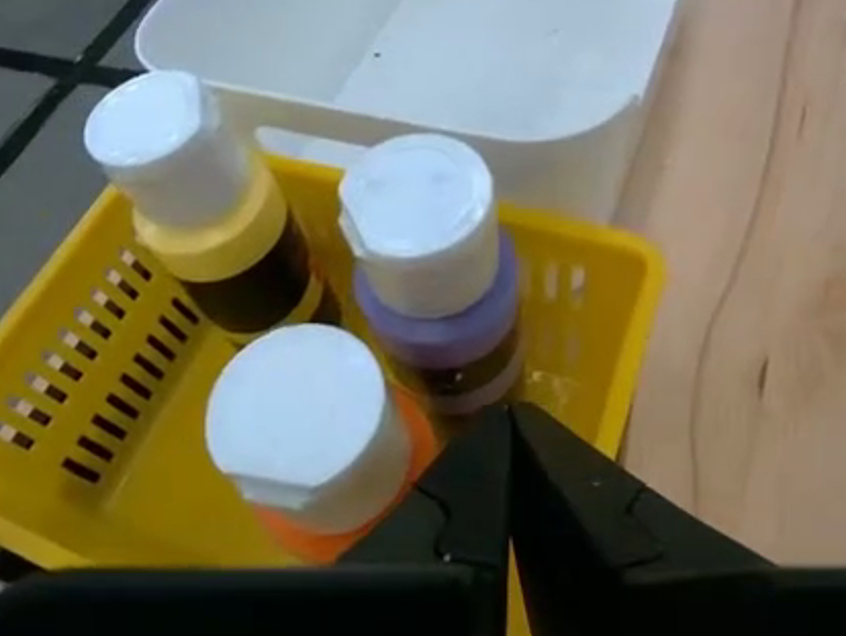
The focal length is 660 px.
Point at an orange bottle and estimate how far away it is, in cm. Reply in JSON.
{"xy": [332, 457], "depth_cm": 8.7}
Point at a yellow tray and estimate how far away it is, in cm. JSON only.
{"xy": [11, 416], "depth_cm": 16.9}
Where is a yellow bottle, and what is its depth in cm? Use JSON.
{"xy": [205, 213], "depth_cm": 14.0}
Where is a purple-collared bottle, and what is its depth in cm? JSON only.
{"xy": [434, 283], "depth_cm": 11.3}
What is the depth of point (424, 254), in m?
0.106
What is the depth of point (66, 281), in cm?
17.9
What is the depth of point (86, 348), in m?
0.189
